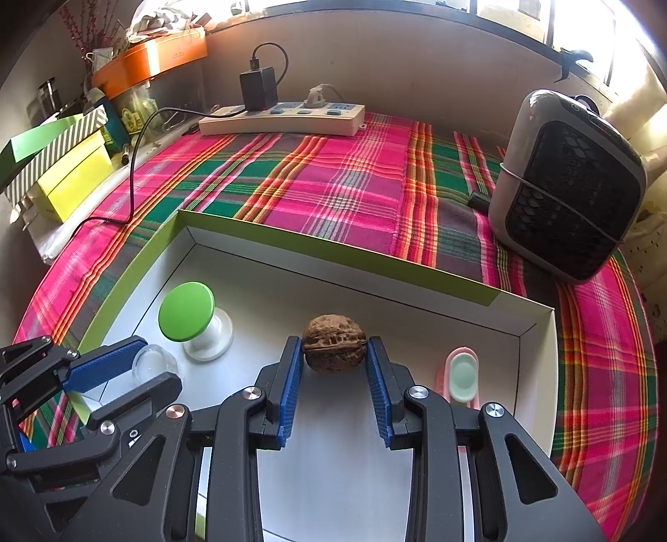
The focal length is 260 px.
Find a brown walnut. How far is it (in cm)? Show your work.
Position in the image: (334, 344)
Edge pixels: (302, 344), (365, 344)
Span in pixels = 365 - 302 = 63 px
True span ≈ 2.8 cm
Depth = focal length · true span / span in pixels = 260 · 2.8 / 63 = 11.6 cm
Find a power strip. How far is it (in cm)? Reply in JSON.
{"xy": [284, 117], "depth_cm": 28.6}
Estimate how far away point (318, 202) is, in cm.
20.3
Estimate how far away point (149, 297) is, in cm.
14.3
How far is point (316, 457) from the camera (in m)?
0.098
